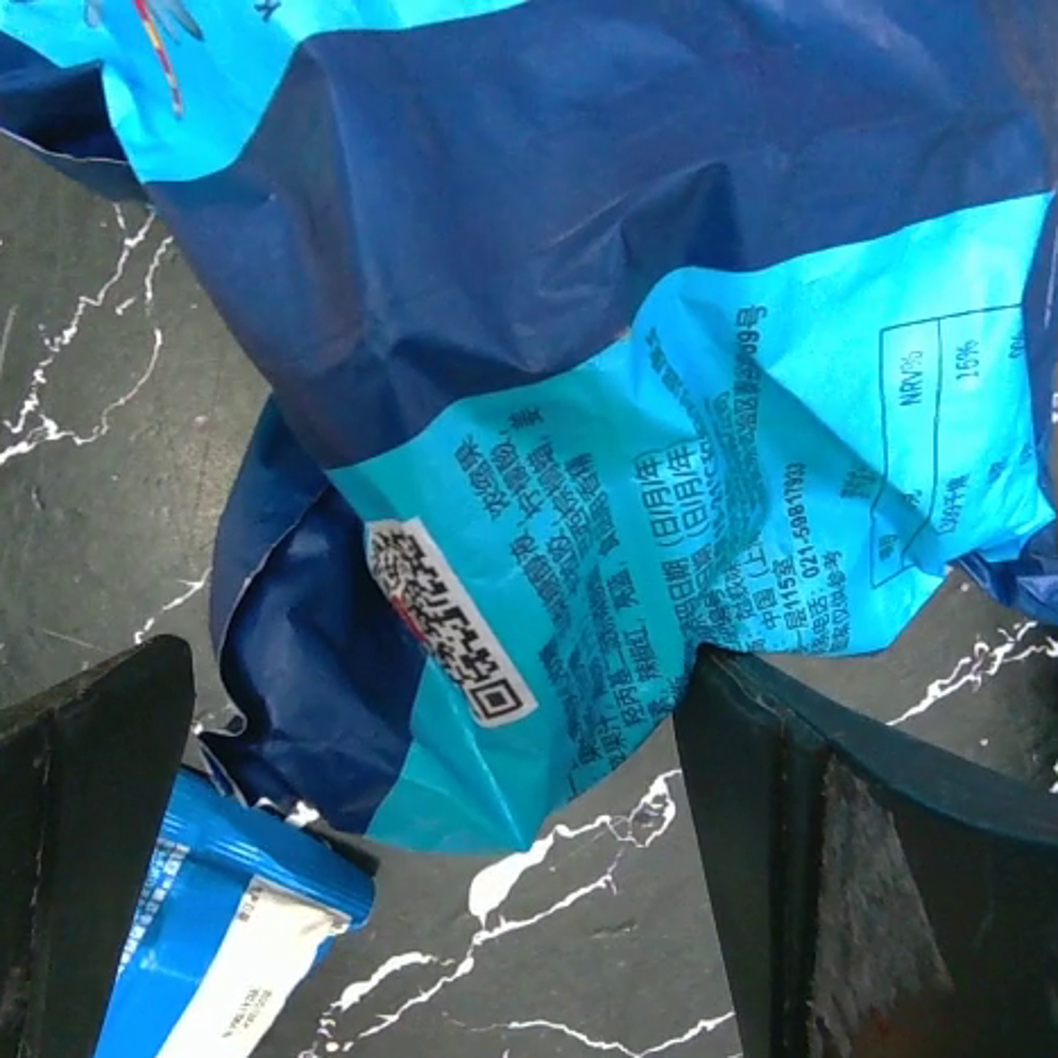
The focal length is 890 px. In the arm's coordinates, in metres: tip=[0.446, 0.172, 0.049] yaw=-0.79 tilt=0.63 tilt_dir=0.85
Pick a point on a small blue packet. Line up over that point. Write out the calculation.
Small blue packet: at (198, 963)
Going straight down, the gripper lands at: (433, 652)
Offset right in the picture ~ -0.048 m
Offset up in the picture ~ -0.073 m
Picture right, in the arm's axes = (cos(yaw), sin(yaw)) = (cos(-0.79), sin(-0.79)) = (0.704, -0.710)
Picture up, in the arm's axes = (-sin(yaw), cos(yaw)) = (0.710, 0.704)
Move = offset right * picture right + offset up * picture up = -0.048 * (0.704, -0.710) + (-0.073) * (0.710, 0.704) = (-0.086, -0.017) m
Target = tip + move = (0.446, 0.172) + (-0.086, -0.017) = (0.360, 0.155) m
Distance to move = sqrt((-0.086)**2 + (-0.017)**2) = 0.088 m
Already lined up (within 0.02 m)? 0.088 >= 0.02, so no
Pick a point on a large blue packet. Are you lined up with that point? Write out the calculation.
Large blue packet: at (617, 340)
Going straight down, the gripper lands at: (433, 652)
Offset right in the picture ~ 0.022 m
Offset up in the picture ~ 0.051 m
Picture right, in the arm's axes = (cos(yaw), sin(yaw)) = (cos(-0.79), sin(-0.79)) = (0.704, -0.710)
Picture up, in the arm's axes = (-sin(yaw), cos(yaw)) = (0.710, 0.704)
Move = offset right * picture right + offset up * picture up = 0.022 * (0.704, -0.710) + 0.051 * (0.710, 0.704) = (0.052, 0.020) m
Target = tip + move = (0.446, 0.172) + (0.052, 0.020) = (0.498, 0.192) m
Distance to move = sqrt(0.052**2 + 0.020**2) = 0.056 m
Lined up (within 0.02 m)? 0.056 >= 0.02, so no
